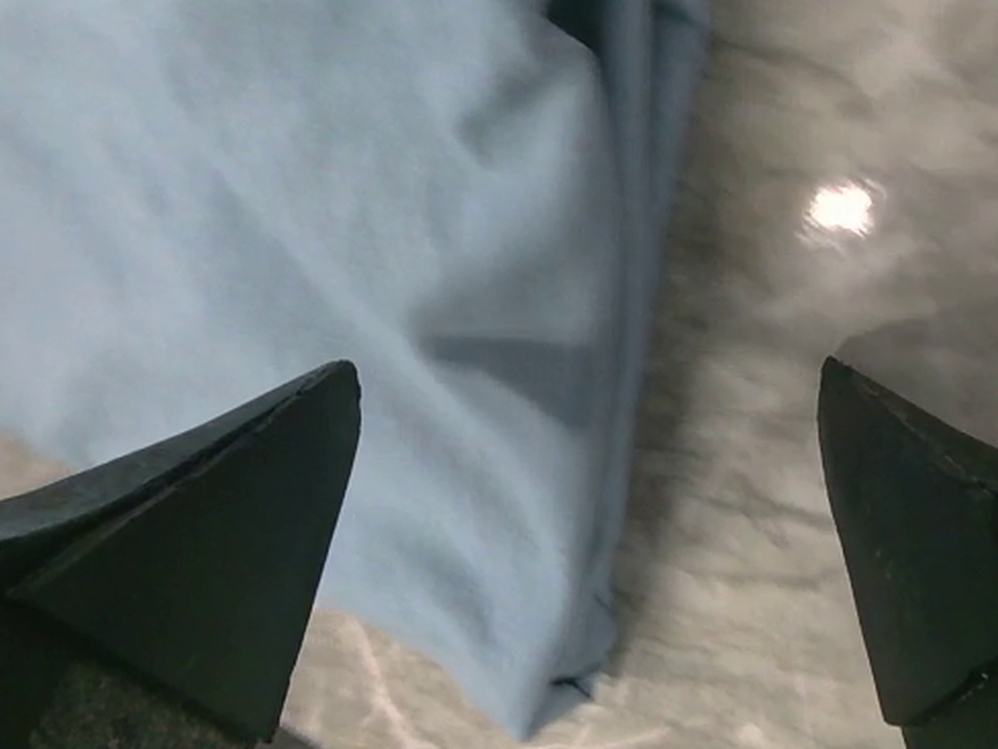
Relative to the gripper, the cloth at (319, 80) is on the left.
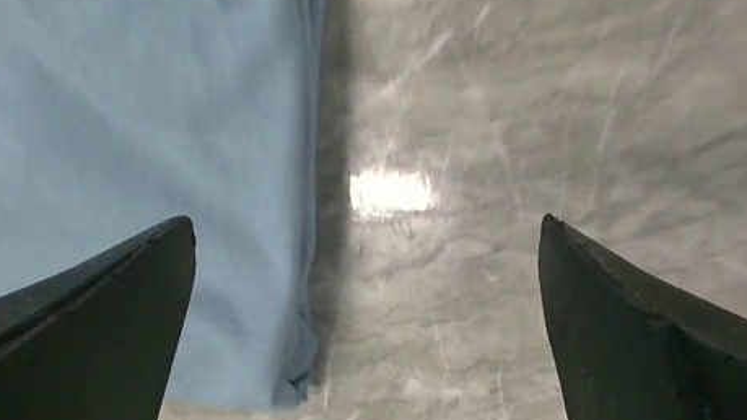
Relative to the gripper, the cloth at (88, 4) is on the left.
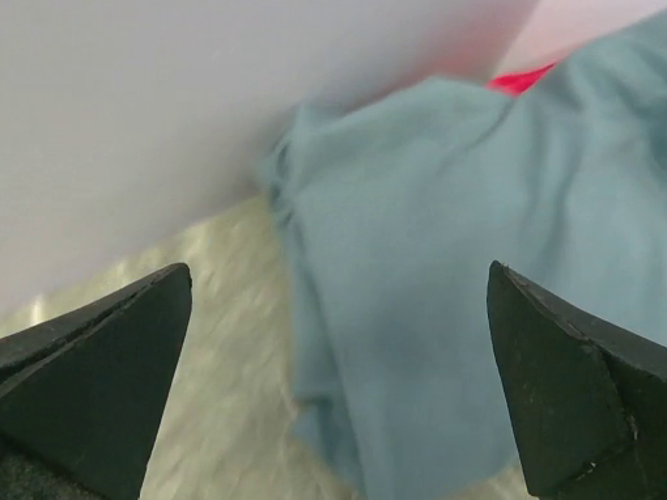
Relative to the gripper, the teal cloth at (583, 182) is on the right.
